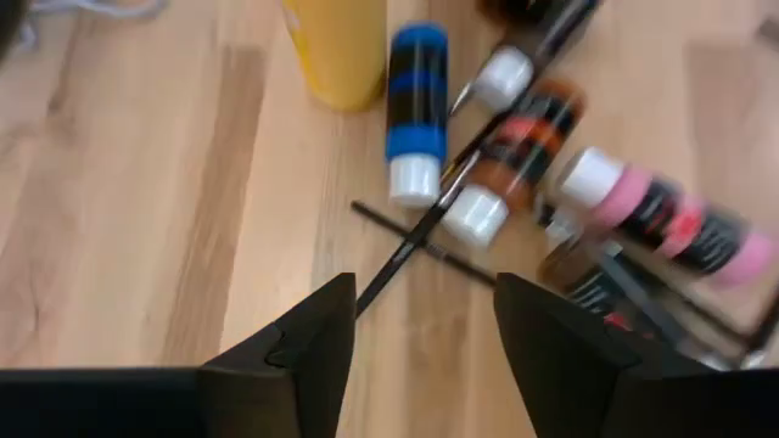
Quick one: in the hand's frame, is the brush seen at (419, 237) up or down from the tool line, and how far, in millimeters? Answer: down 25
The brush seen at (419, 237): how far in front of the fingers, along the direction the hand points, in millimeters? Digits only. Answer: 101
